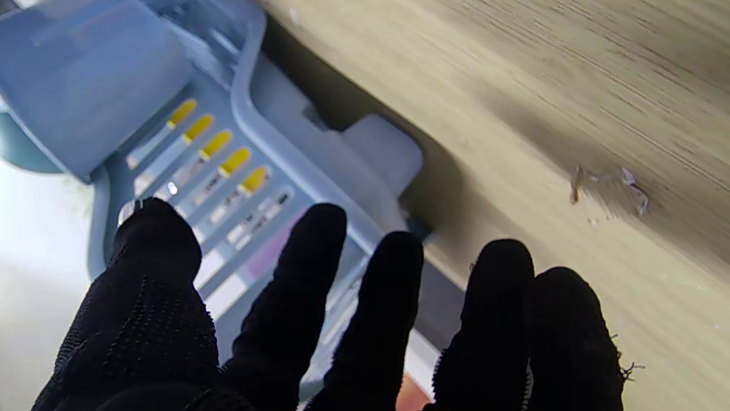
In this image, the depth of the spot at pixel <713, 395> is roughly 0.225 metres.
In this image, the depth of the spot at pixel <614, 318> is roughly 0.242 metres.
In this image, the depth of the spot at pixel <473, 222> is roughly 0.300 metres.
